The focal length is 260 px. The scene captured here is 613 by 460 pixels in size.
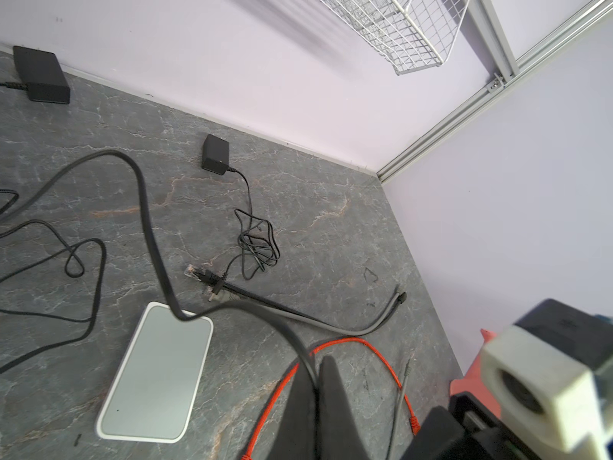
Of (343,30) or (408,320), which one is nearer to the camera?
(343,30)

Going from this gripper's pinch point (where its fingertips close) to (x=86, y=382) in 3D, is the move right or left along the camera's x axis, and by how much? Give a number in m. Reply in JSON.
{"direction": "left", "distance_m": 0.191}

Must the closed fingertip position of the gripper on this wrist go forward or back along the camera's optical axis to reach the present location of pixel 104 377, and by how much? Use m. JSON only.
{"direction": "forward", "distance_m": 0.142}

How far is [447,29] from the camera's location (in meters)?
0.48

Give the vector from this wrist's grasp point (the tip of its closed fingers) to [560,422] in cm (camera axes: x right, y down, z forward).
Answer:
(9.2, 1.6, -0.1)

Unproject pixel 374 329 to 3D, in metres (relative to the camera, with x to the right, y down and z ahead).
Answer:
(0.128, 0.174, 0.487)

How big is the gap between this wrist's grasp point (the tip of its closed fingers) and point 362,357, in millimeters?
390

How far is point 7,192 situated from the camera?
0.25m

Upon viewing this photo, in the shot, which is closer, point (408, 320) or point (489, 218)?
point (408, 320)

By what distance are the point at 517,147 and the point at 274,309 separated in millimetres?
687

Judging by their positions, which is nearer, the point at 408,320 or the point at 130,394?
the point at 130,394

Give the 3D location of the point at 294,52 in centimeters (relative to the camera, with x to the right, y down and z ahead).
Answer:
(-2.1, -28.4, 44.0)

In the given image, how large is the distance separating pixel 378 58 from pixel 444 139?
1.196 ft

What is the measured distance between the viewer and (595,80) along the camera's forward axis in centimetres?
53.4

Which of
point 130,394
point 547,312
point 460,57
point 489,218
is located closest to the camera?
point 547,312

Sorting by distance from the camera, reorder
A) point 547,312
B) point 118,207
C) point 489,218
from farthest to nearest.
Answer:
point 489,218 > point 118,207 > point 547,312

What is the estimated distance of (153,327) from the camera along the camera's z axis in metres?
0.26

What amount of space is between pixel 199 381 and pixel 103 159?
10.54 inches

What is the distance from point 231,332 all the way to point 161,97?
36.1cm

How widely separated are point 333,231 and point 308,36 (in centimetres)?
33.1

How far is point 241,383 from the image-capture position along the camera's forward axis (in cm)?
30.5

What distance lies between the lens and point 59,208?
27.0 cm

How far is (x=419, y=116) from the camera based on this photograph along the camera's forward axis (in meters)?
0.69

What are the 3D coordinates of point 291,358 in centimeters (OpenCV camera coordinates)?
(-2.0, 16.5, 35.9)

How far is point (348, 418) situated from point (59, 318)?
287 mm

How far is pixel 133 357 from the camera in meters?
0.24

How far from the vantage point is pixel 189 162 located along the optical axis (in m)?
0.39
